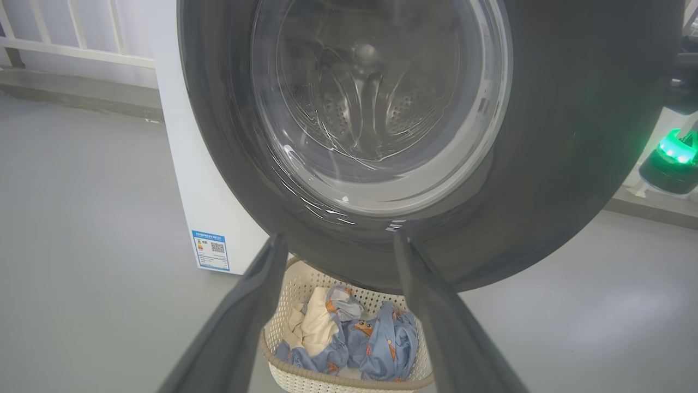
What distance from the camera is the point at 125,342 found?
0.470m

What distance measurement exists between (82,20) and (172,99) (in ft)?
4.452

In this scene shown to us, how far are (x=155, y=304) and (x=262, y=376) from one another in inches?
10.78

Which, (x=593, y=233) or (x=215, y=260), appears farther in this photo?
(x=593, y=233)

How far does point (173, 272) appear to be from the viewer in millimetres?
605

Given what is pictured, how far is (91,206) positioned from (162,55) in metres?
0.638

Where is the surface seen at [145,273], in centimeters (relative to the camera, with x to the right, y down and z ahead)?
(-46.1, 14.2, 59.0)

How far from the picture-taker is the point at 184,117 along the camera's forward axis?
1.309 feet

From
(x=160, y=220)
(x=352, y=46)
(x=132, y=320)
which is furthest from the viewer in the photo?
(x=160, y=220)

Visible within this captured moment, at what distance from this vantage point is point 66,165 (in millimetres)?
857

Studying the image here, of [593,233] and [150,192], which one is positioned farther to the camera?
[593,233]

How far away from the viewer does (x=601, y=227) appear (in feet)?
3.703

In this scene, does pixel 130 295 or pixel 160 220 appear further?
pixel 160 220

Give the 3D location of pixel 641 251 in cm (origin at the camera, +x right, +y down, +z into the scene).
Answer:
(118.4, 16.3, 102.9)

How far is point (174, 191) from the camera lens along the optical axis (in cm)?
85.0

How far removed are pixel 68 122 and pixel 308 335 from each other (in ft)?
4.746

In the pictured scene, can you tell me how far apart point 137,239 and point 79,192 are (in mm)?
317

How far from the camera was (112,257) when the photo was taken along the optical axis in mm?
608

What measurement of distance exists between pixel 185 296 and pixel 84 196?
1.711 feet

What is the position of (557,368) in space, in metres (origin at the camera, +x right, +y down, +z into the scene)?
(0.462, 0.350, 0.575)

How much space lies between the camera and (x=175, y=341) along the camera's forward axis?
48.7 cm

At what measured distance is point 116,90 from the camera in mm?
1286

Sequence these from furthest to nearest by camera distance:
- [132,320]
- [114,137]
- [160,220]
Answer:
[114,137]
[160,220]
[132,320]
